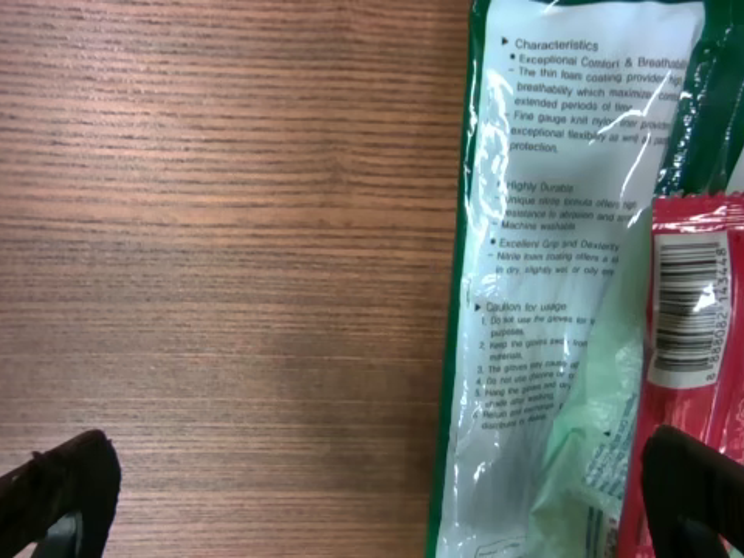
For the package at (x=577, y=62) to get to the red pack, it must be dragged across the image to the right.
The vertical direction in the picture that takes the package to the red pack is down.
